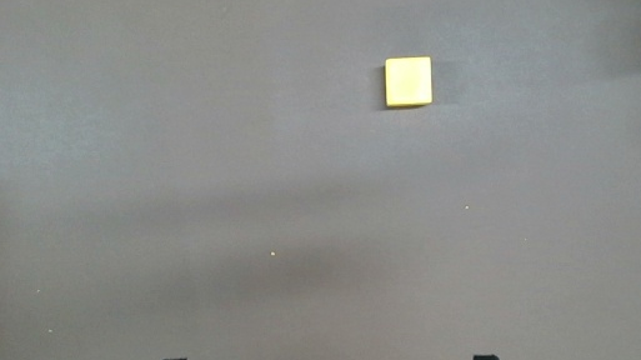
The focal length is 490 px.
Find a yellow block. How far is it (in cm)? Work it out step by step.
Pixel: (409, 81)
Endpoints: (408, 56), (408, 108)
Size in pixels = 108 - 56 = 52 px
Actual size ≈ 5.6 cm
Depth = focal length · actual size / size in pixels = 490 · 5.6 / 52 = 52.8 cm
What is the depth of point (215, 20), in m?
0.574
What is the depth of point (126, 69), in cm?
58.5
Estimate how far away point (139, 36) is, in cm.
57.9
